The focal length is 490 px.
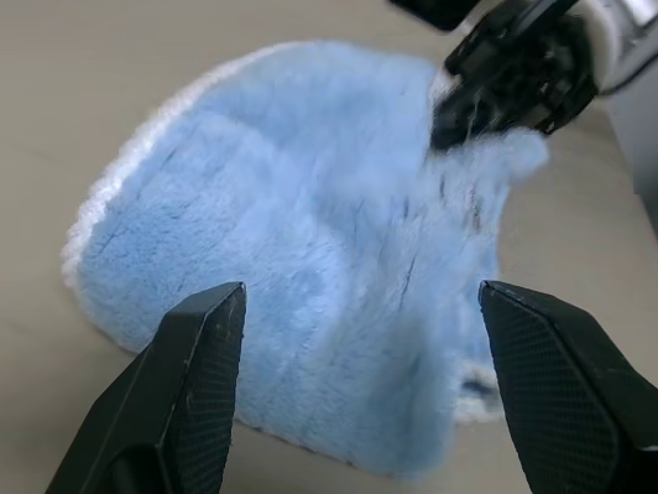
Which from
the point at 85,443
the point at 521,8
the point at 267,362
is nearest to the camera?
the point at 85,443

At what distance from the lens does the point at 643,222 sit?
0.910ft

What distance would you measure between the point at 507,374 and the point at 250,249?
73 mm

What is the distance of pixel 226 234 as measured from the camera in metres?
0.133

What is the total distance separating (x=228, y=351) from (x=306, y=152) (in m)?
0.093

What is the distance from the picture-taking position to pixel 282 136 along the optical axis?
16.7cm

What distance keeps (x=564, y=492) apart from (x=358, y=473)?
2.48 inches

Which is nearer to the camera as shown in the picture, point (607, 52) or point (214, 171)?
point (214, 171)

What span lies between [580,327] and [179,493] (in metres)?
0.064

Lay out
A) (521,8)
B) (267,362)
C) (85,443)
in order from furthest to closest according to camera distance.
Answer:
1. (521,8)
2. (267,362)
3. (85,443)

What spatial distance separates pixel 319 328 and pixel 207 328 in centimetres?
6.0

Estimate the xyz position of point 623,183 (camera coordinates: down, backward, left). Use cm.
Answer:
(-4.0, -30.8, -18.4)

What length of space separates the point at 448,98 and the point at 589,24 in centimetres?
6.2

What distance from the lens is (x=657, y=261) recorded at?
0.250 meters

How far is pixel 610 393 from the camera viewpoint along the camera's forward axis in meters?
0.065

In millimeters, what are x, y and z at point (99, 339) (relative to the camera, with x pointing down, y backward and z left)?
(28, -142, 68)

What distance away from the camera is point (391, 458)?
0.124 m

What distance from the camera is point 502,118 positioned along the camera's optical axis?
21.2 cm

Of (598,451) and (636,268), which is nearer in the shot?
(598,451)

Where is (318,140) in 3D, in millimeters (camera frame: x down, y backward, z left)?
(-37, -172, 4)

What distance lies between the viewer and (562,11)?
194 mm

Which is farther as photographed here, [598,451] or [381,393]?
[381,393]

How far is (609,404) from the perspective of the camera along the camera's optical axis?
0.063 metres
